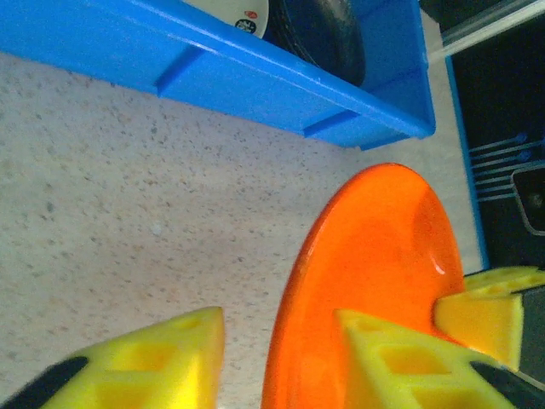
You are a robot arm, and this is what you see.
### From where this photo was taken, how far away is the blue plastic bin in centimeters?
About 18.1 cm

